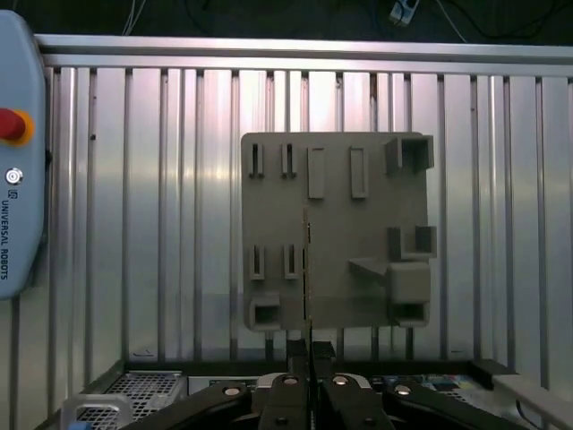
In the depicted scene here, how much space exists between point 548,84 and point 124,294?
546 mm

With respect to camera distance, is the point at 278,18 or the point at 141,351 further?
the point at 278,18

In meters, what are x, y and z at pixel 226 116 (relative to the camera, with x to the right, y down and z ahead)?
(-0.067, -0.118, 0.400)

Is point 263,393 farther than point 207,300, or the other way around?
point 207,300

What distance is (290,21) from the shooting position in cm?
122.4

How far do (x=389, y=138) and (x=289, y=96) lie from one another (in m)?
0.122

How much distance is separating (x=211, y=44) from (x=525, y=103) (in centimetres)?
37.1

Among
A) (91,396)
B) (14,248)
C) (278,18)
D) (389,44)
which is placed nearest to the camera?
(91,396)

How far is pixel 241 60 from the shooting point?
0.402m

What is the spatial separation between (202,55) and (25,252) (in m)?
0.283

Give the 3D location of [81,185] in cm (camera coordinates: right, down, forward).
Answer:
(-22.6, -3.8, 38.9)

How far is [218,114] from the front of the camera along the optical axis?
400 mm

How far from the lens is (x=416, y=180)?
397 millimetres

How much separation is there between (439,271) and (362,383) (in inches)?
12.87

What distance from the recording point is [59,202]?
0.389 m

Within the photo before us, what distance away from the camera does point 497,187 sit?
0.409 metres

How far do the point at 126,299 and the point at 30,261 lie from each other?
10.2cm

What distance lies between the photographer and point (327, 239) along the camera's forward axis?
0.390 metres

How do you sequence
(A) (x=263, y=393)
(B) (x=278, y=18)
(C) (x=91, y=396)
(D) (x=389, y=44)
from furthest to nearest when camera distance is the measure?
(B) (x=278, y=18)
(D) (x=389, y=44)
(C) (x=91, y=396)
(A) (x=263, y=393)

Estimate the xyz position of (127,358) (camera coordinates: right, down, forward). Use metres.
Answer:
(-0.173, 0.152, 0.387)

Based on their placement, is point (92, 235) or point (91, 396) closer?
point (91, 396)

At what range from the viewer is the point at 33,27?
3.968 feet

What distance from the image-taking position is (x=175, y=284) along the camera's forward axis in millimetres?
391
